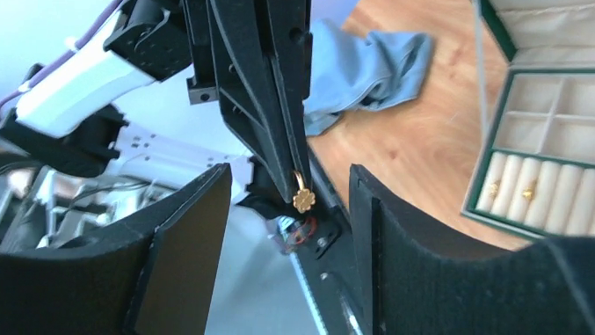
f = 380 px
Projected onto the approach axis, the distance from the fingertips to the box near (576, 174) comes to 3.7 in.
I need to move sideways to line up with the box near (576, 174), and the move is 9.5 in to the right.
